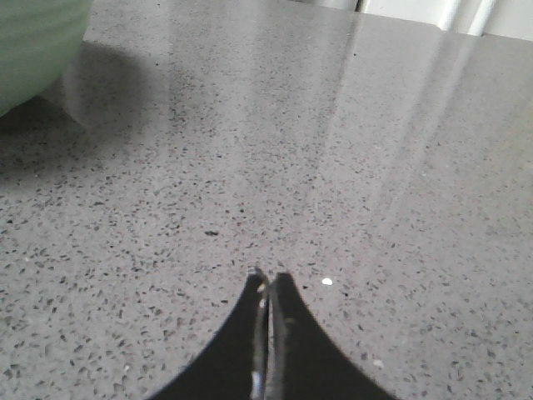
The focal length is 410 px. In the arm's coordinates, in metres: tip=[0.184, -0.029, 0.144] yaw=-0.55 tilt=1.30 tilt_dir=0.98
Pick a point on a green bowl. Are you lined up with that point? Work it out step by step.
Green bowl: at (37, 42)
Where the gripper would land, going straight down: (257, 373)
Offset right in the image ≈ -0.107 m
Offset up in the image ≈ 0.115 m
Image right, in the arm's axes = (cos(yaw), sin(yaw)) = (cos(-0.55), sin(-0.55)) = (0.853, -0.523)
Image up, in the arm's axes = (-sin(yaw), cos(yaw)) = (0.523, 0.853)
Move = offset right × image right + offset up × image up = -0.107 × (0.853, -0.523) + 0.115 × (0.523, 0.853) = (-0.031, 0.154) m
Goal = tip + move = (0.184, -0.029) + (-0.031, 0.154) = (0.153, 0.125) m
Distance to move = √((-0.031)² + 0.154²) = 0.157 m
Lined up (within 0.02 m)? 0.157 ≥ 0.02, so no
